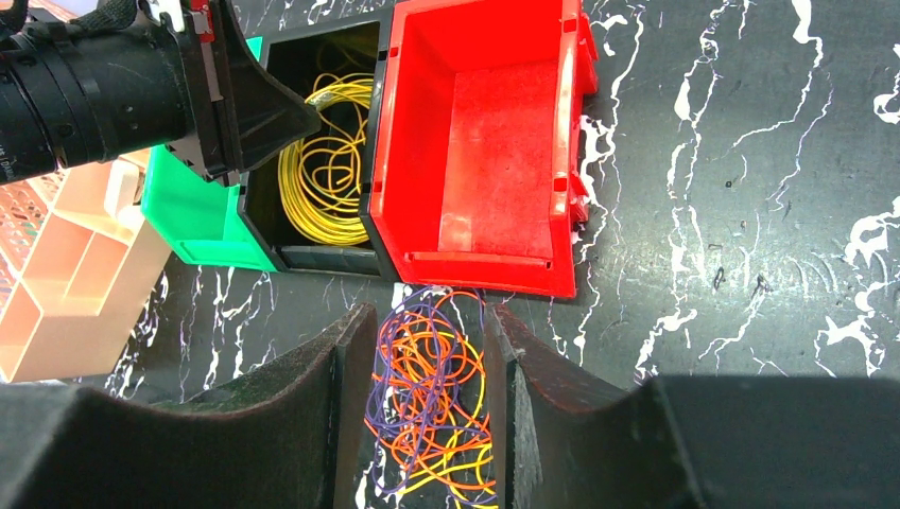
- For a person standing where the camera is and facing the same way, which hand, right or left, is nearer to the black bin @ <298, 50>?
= left
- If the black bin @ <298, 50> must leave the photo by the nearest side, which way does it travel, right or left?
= left
